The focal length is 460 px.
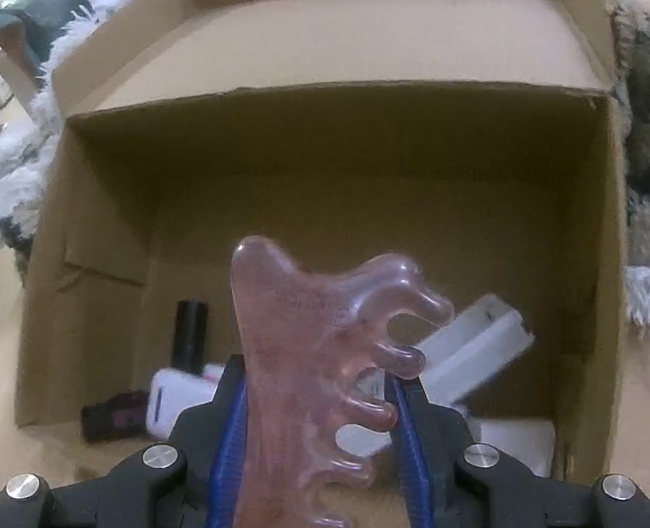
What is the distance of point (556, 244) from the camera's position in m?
0.230

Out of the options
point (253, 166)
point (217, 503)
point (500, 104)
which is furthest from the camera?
point (253, 166)

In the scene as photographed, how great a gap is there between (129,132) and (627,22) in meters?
0.250

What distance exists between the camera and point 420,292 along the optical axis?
0.393 feet

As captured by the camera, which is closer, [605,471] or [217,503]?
[217,503]

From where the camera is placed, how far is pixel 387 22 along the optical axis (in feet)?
0.718

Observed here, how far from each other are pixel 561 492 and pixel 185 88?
21.7cm

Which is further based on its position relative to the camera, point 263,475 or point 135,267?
point 135,267

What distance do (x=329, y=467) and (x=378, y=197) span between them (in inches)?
7.27

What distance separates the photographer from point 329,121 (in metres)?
0.208

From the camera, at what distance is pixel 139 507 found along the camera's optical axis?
0.063m

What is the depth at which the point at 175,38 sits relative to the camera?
0.924 ft

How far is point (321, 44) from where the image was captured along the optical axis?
8.29 inches

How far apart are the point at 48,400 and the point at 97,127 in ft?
0.523

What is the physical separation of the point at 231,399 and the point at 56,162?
0.657 feet

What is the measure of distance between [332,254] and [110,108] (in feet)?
0.493

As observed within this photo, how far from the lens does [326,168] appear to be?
0.880 ft

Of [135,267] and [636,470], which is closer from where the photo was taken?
[636,470]

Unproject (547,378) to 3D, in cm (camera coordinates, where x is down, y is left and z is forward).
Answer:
(6.1, -11.6, 21.8)

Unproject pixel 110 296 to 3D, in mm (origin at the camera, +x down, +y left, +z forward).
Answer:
(22, 139, 277)

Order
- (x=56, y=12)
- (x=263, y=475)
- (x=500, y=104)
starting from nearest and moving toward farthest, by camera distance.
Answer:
(x=263, y=475)
(x=500, y=104)
(x=56, y=12)

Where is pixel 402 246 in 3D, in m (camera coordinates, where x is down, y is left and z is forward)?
(-0.010, -0.044, 0.258)

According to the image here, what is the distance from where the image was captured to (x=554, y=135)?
0.182 m
